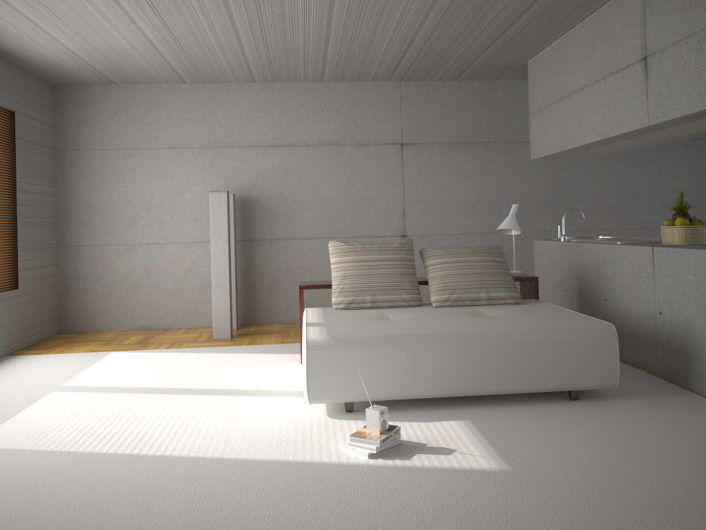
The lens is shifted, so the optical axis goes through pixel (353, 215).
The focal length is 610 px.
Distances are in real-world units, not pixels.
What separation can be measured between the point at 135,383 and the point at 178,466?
6.58 ft

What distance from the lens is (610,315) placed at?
5.49m

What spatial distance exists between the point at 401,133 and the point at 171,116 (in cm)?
300

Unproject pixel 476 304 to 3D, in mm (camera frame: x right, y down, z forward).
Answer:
(1064, 764, 5270)

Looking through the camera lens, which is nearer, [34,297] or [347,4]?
[347,4]

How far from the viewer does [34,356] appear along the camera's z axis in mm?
6261

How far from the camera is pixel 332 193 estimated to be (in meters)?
8.01

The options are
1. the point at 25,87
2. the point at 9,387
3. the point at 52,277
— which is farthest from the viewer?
the point at 52,277

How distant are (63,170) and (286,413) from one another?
17.2 feet

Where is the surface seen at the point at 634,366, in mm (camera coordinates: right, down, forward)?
(2357, 1259, 5100)

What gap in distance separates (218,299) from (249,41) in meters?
2.86

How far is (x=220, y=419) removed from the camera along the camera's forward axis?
401cm

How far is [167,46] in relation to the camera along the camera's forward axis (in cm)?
627

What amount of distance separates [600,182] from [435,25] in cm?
382

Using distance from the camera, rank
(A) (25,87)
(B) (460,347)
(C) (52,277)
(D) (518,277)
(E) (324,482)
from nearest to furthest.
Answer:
(E) (324,482) < (B) (460,347) < (D) (518,277) < (A) (25,87) < (C) (52,277)

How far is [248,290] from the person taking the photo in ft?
25.9

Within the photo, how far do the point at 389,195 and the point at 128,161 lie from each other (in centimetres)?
340

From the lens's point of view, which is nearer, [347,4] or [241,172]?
[347,4]

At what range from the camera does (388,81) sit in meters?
8.09

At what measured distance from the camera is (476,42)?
21.1 ft

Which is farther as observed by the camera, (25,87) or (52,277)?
(52,277)

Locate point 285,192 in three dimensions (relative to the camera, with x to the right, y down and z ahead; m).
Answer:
(-0.89, -0.30, 7.95)

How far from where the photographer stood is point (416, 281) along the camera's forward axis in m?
5.44
